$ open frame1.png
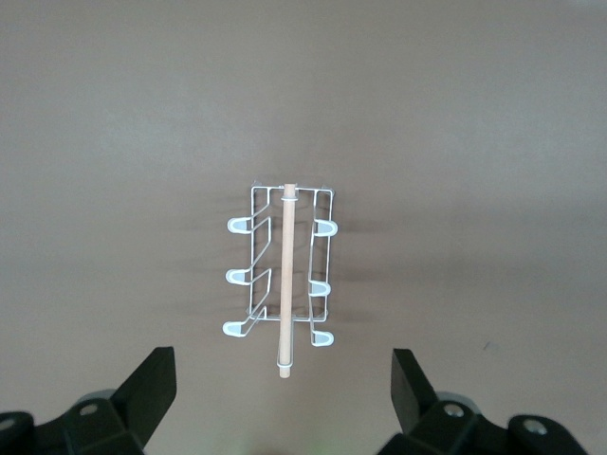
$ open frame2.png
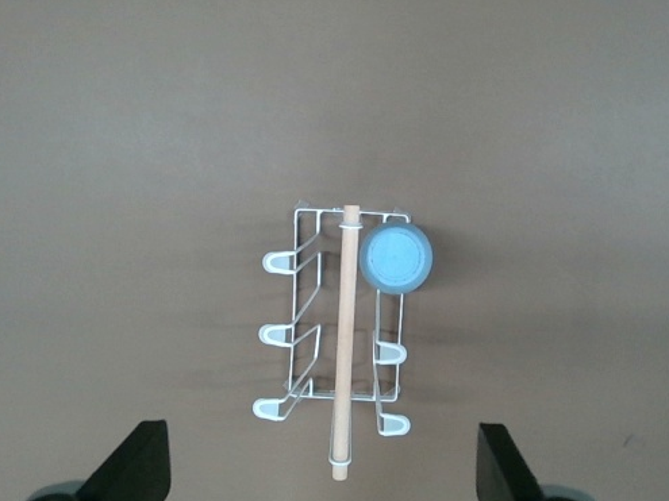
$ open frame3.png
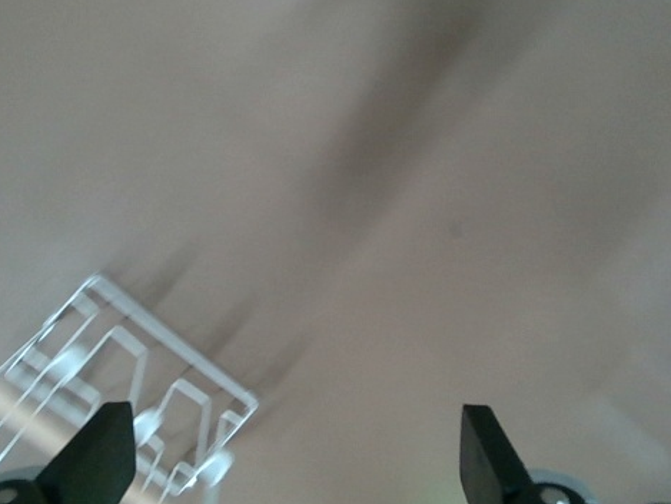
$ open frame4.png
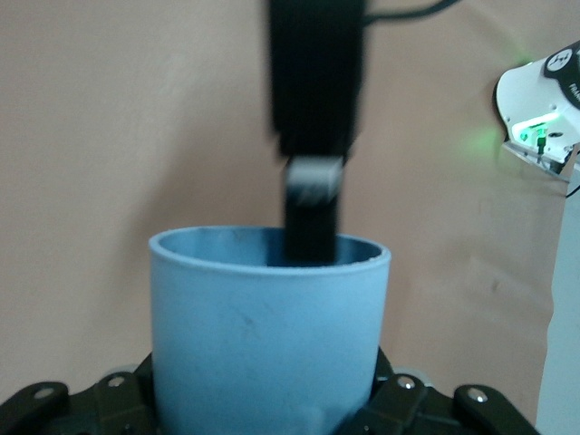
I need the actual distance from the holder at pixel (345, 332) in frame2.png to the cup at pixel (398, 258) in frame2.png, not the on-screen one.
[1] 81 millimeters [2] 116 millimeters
[1] 81 millimeters
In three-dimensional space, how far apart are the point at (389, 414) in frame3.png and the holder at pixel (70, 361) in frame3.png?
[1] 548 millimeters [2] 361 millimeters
[2] 361 millimeters
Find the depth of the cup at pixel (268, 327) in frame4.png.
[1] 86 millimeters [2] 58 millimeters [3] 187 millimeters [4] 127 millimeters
[1] 86 millimeters
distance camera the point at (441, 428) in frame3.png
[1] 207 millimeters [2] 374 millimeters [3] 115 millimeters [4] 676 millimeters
[4] 676 millimeters
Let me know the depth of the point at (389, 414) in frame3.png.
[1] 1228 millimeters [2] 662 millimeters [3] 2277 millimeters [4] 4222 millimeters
[2] 662 millimeters
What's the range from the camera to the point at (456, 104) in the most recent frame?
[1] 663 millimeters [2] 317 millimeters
[1] 663 millimeters
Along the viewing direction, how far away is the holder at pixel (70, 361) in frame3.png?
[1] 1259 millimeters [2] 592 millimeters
[2] 592 millimeters
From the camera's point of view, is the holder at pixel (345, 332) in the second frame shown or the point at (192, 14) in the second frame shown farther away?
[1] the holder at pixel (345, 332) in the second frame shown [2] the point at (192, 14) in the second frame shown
[2] the point at (192, 14) in the second frame shown
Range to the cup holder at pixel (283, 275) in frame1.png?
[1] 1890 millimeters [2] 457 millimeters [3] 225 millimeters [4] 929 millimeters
[2] 457 millimeters
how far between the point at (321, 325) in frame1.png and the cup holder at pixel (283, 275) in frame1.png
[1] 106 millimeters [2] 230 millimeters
[2] 230 millimeters
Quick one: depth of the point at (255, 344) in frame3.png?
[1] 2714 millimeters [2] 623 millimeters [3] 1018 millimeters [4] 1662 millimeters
[2] 623 millimeters
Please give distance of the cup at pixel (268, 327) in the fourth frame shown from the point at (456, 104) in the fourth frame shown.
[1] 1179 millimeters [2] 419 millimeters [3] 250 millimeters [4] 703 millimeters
[4] 703 millimeters
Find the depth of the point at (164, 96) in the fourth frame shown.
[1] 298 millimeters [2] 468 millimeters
[2] 468 millimeters
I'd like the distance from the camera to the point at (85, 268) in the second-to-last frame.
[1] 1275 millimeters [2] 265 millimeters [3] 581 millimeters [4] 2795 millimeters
[3] 581 millimeters
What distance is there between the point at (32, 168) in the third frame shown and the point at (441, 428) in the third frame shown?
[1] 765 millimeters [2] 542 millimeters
[2] 542 millimeters
